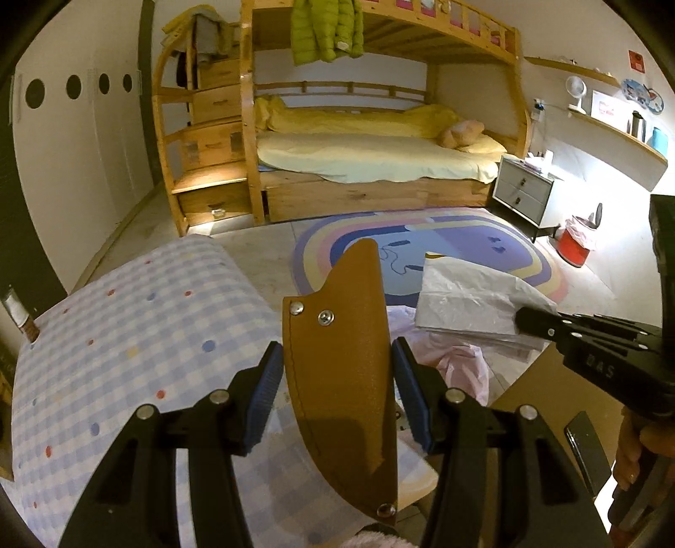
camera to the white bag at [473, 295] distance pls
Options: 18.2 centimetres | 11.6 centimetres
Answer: 18.2 centimetres
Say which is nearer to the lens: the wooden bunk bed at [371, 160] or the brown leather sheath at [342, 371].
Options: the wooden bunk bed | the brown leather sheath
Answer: the brown leather sheath
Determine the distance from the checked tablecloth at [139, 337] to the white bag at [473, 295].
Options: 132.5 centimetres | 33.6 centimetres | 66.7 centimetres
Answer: 33.6 centimetres
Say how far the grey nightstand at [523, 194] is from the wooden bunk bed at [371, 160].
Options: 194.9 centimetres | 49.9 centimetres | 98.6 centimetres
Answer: 98.6 centimetres
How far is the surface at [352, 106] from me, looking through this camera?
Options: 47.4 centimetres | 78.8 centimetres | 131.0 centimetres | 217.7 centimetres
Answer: 217.7 centimetres
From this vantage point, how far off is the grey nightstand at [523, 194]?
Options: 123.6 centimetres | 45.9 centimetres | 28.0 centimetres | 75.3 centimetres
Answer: 123.6 centimetres
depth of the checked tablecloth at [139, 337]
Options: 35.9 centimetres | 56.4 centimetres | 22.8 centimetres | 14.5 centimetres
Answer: 22.8 centimetres
